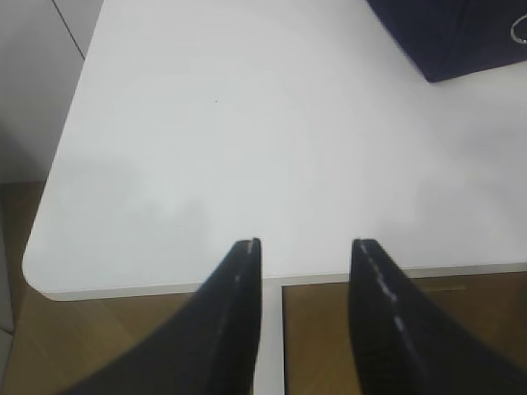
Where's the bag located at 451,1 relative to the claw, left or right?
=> Right for the bag located at 451,1.
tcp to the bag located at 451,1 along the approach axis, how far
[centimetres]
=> 28.0 centimetres from the fingertips.
